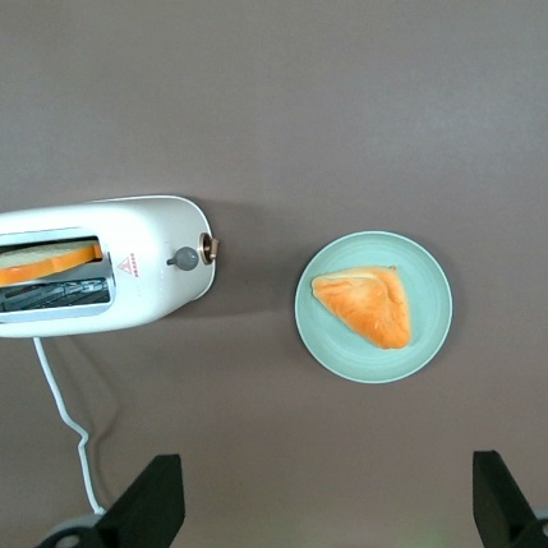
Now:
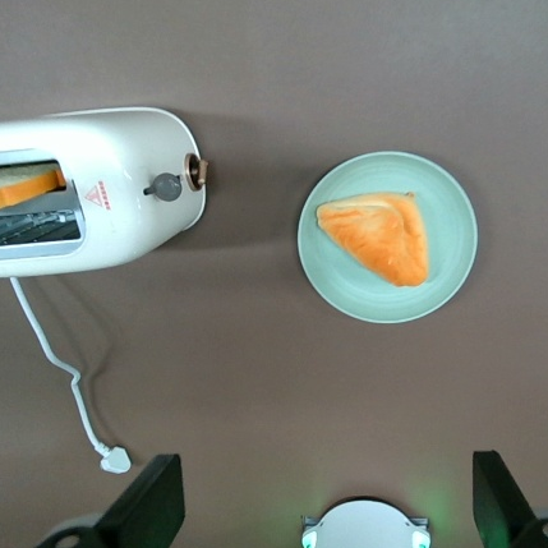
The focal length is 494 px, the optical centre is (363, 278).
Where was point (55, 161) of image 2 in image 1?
[95, 237]
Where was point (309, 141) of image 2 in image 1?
[306, 223]
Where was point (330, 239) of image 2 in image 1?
[323, 306]
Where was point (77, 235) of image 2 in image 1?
[107, 299]
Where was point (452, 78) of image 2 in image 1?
[426, 171]
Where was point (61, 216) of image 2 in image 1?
[90, 286]
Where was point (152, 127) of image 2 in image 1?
[175, 210]
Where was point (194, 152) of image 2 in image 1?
[207, 232]
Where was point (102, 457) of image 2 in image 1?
hidden
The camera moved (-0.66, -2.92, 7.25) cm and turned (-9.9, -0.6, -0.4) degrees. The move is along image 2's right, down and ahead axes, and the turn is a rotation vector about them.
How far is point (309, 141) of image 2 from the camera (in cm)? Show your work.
In image 1: (306, 223)
Lens distortion: small
Without the rotation = (306, 223) rotated by (9.9, 0.6, 0.4) degrees = (310, 134)
Disparity in y = 134 - 141 = -7 px, too small to triangulate
Estimated depth: about 53.6 cm
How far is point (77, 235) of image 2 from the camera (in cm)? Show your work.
In image 1: (107, 299)
Lens distortion: small
Without the rotation = (107, 299) rotated by (9.9, 0.6, 0.4) degrees = (112, 212)
Disparity in x = 112 - 77 = 35 px
Pixels from centre = 112 - 363 = -251 px
Depth = (focal length * move right - pixels from centre * move ahead) / disparity = (494 * (-0.66) - (-251) * 7.25) / 35 = (-326.04 - (-1819.75)) / 35 = 1493.71 / 35 = 42.7 cm
